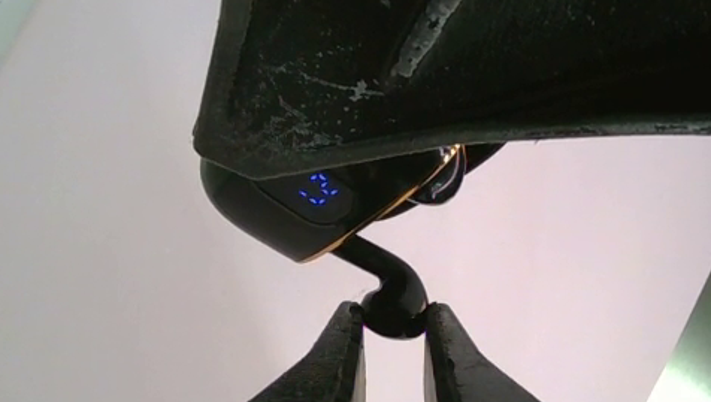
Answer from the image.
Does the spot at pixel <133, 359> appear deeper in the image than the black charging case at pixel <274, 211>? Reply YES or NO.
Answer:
YES.
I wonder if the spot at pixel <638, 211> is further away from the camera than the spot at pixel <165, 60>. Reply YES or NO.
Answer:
YES.
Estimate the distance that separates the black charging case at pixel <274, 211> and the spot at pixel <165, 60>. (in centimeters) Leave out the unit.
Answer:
63.0
